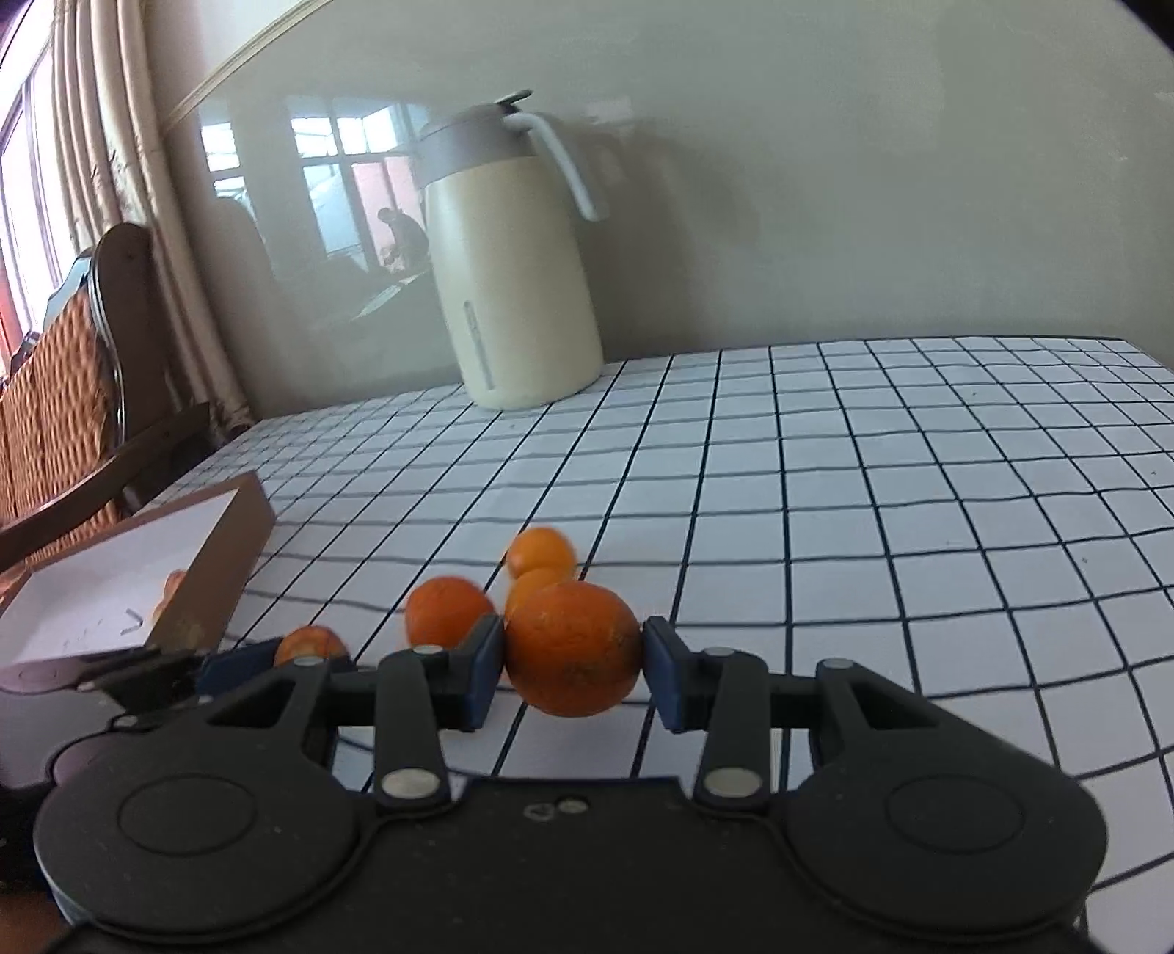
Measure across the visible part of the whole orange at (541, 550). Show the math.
Actual span ≈ 3.0 cm
Edge pixels: (506, 553), (573, 549)
Apparent span = √((573 - 506)² + (553 - 549)²) = 67 px
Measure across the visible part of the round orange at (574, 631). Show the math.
Actual span ≈ 3.3 cm
Edge pixels: (574, 581), (574, 716)
Apparent span = 716 - 581 = 135 px
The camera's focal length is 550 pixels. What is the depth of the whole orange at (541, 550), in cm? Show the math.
Distance = focal length × actual span / apparent span = 550 × 3.0 / 67 = 24.6 cm
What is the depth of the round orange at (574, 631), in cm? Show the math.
Distance = focal length × actual span / apparent span = 550 × 3.3 / 135 = 13.4 cm
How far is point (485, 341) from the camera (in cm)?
44.4
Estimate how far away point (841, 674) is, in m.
0.08
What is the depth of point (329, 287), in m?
0.62
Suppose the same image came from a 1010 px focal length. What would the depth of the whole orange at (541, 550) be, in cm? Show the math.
Distance = focal length × actual span / apparent span = 1010 × 3.0 / 67 = 45.2 cm
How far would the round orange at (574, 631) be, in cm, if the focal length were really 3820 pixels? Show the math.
Distance = focal length × actual span / apparent span = 3820 × 3.3 / 135 = 93.4 cm
